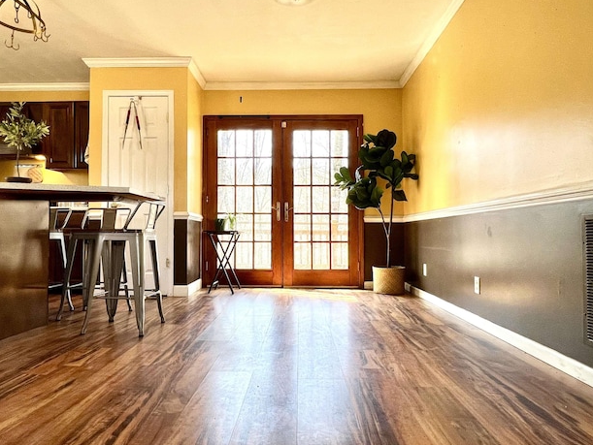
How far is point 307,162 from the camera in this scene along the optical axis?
545 centimetres

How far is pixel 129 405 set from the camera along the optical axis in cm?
159

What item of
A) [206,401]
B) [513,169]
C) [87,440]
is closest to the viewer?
[87,440]

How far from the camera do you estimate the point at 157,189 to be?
15.5 ft

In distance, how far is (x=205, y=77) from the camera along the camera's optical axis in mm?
5237

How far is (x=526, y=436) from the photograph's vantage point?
1358 mm

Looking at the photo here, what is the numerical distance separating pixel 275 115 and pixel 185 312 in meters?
2.77

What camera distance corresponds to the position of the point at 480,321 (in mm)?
2962

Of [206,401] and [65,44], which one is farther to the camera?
[65,44]

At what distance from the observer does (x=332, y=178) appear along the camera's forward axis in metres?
5.46

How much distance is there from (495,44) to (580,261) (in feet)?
4.96

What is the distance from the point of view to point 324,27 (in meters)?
3.95

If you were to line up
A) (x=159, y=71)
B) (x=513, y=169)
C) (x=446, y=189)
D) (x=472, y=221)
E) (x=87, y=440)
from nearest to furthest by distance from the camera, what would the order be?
(x=87, y=440) → (x=513, y=169) → (x=472, y=221) → (x=446, y=189) → (x=159, y=71)

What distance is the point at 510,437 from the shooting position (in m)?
1.35

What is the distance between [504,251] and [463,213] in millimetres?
700

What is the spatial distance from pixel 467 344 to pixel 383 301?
1.75m

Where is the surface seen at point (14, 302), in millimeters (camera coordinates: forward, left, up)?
(2740, 1732, -494)

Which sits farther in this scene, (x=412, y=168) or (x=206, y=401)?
(x=412, y=168)

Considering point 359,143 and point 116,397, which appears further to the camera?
point 359,143

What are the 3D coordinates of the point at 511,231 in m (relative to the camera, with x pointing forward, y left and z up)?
(2.56, -1.23, -0.05)

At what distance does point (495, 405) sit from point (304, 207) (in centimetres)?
397

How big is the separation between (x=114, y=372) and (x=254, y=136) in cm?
387

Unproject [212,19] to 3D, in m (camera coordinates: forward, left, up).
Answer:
(3.82, 0.72, 1.73)
